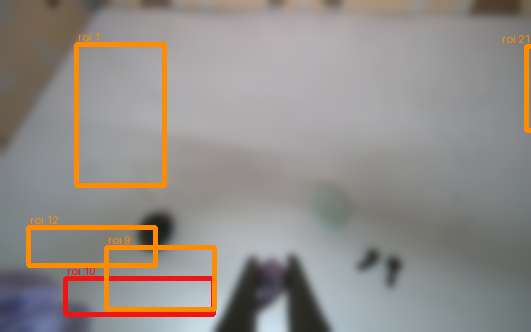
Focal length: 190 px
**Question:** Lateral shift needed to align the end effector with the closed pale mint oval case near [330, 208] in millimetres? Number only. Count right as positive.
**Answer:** 84

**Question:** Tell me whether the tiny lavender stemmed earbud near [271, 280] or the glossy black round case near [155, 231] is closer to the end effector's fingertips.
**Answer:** tiny lavender stemmed earbud

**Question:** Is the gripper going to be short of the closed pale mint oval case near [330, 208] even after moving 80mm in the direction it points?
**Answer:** yes

